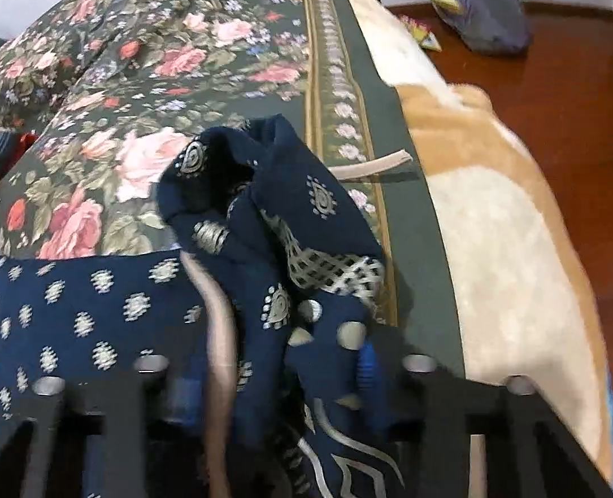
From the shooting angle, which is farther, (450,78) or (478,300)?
(450,78)

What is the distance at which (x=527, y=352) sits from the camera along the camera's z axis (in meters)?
0.127

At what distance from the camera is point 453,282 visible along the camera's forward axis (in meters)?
0.141

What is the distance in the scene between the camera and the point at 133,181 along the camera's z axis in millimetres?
187

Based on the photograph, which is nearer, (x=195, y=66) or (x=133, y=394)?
(x=133, y=394)

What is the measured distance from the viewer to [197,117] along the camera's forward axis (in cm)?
21.0

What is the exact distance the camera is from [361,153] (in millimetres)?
182

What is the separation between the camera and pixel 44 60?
1.308ft

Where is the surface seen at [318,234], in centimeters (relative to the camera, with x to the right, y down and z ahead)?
(0.4, -0.5, 11.2)

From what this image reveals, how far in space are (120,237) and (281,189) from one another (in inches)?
4.60

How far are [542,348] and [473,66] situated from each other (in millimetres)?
1141

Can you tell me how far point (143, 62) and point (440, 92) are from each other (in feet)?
1.122

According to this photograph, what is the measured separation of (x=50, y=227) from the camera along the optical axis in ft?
0.624

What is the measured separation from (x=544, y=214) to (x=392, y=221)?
0.340 ft

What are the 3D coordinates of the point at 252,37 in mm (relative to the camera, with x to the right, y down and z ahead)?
(-60, -246, 351)

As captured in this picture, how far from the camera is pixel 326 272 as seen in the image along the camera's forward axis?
0.115 m

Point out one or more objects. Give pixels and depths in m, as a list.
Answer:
- floral bedspread (178, 64): 0.348 m

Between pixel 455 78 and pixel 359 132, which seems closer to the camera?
pixel 359 132
